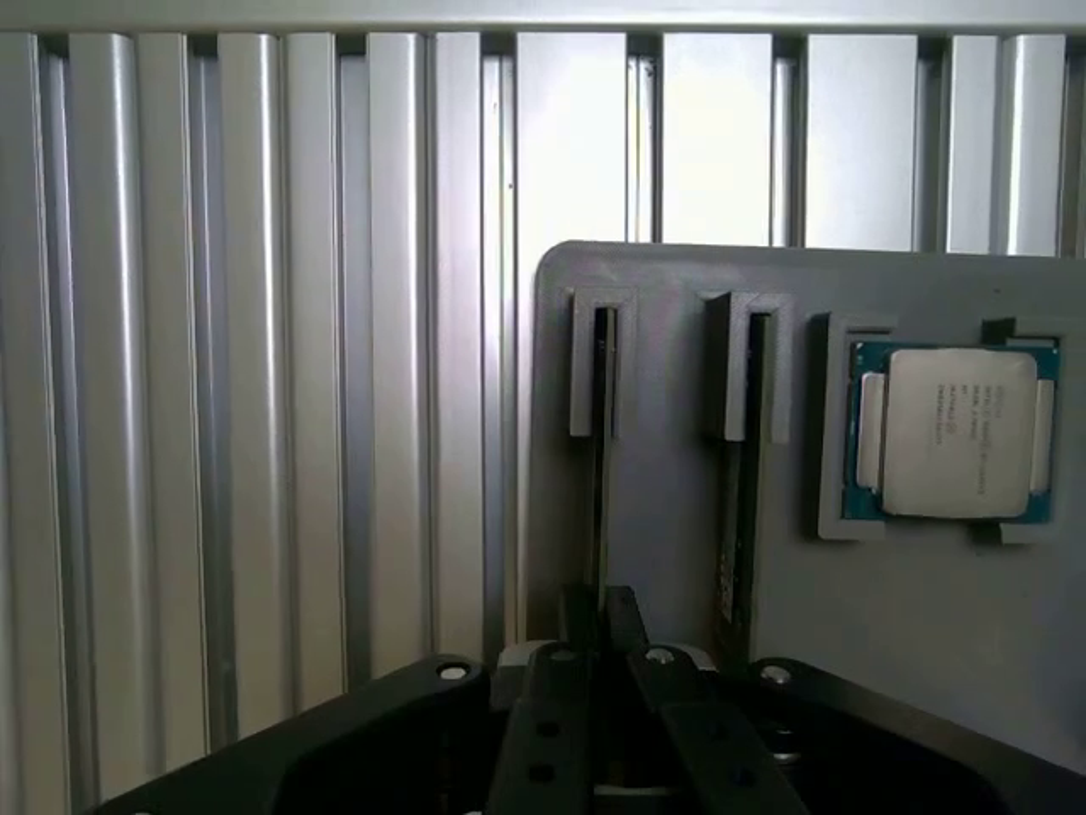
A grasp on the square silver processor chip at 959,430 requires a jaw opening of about 1.5 inches.
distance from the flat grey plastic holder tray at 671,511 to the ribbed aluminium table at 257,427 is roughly 4.6 inches
